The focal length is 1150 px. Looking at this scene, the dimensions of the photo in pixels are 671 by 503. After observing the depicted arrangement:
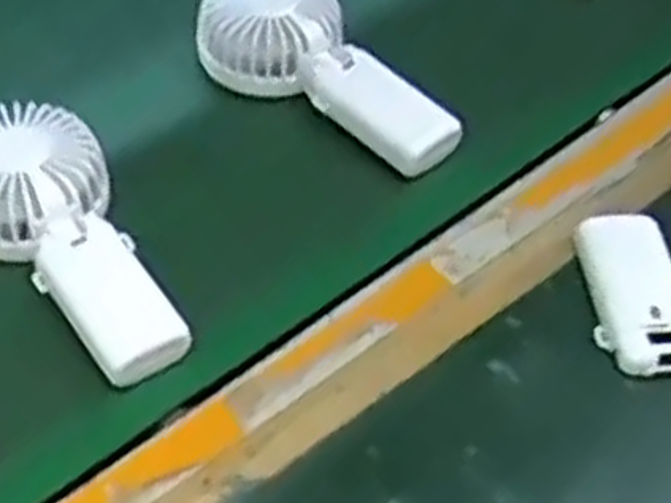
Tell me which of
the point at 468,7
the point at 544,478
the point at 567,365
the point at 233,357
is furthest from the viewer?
the point at 468,7

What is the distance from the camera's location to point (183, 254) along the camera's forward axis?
2.359 ft

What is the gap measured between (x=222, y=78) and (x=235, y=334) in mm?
161

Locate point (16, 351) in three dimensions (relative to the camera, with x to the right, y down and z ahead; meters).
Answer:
(-0.166, 0.052, 0.596)

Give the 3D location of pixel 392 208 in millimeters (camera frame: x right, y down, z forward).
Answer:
(33, -25, 666)

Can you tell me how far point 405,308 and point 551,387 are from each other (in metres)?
0.080

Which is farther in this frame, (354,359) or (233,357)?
(233,357)

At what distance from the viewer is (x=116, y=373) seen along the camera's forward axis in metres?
0.548

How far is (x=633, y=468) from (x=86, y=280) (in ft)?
0.898

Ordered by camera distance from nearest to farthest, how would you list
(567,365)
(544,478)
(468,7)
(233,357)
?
(544,478), (567,365), (233,357), (468,7)

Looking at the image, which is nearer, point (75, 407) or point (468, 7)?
point (75, 407)

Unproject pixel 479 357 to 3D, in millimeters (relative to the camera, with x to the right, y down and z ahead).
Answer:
(70, 52, 570)

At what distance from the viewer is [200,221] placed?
70.7cm

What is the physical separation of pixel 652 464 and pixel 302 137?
0.876 feet

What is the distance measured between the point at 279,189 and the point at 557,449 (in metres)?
0.237

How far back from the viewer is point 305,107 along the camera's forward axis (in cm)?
67.4

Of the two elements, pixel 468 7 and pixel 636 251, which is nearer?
pixel 636 251

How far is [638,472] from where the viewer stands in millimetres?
530

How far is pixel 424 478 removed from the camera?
1.721 feet

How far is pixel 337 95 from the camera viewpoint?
2.228 feet

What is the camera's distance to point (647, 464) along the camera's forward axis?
0.533 metres

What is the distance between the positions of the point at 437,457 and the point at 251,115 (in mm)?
243

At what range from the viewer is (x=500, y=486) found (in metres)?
0.518
